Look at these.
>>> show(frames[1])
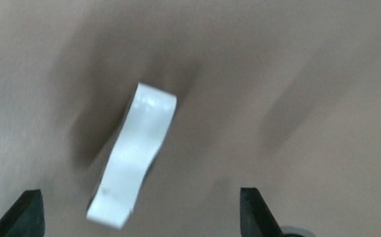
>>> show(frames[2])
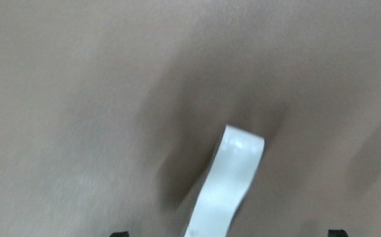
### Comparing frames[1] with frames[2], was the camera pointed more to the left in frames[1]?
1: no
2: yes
1

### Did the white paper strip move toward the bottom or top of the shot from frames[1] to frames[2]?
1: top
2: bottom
2

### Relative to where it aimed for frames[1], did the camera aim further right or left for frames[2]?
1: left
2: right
1

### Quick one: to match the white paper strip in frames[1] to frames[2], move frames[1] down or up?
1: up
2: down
2

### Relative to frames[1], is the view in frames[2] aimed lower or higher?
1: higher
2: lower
1

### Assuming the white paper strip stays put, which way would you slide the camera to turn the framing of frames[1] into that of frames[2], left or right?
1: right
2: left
2

